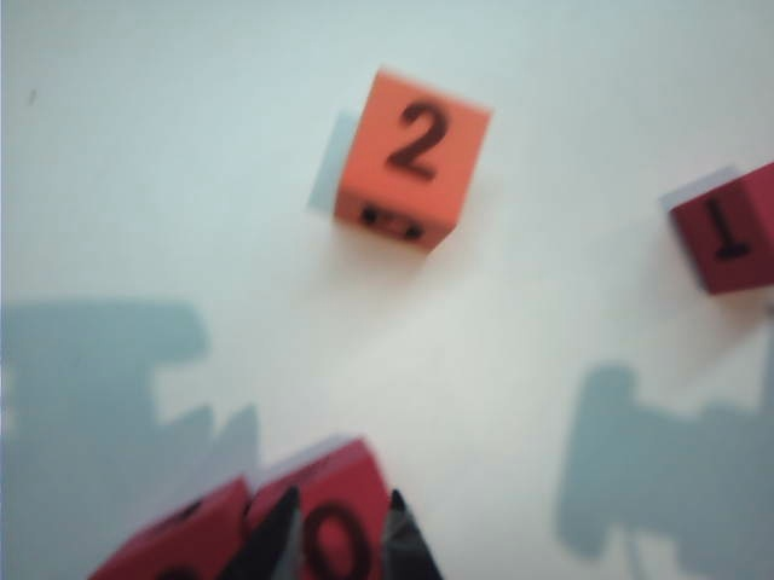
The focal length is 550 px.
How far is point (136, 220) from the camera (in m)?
0.252
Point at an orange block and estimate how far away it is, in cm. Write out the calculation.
Location: (406, 174)
Opposite edges: (387, 232), (436, 91)
Size in the image = √((436 − 387)² + (232 − 91)²) = 149 px
Physical size ≈ 6.4 cm
Depth = focal length × physical size / size in the image = 550 × 6.4 / 149 = 23.6 cm
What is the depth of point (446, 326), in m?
0.268
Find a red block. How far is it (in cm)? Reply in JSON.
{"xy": [727, 224], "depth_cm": 26.0}
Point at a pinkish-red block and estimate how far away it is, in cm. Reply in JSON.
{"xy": [345, 500], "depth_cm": 20.1}
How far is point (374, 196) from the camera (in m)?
0.218
